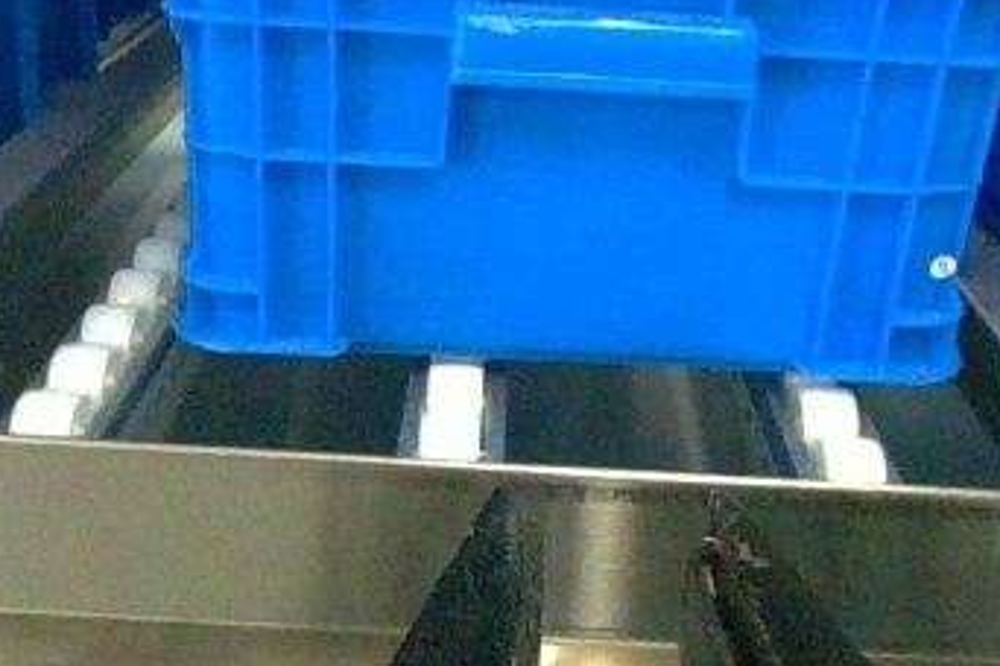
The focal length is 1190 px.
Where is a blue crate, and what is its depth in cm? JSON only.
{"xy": [592, 112], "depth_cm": 42.1}
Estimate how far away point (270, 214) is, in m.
0.436
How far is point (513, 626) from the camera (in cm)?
8.6
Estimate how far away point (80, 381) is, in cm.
45.5
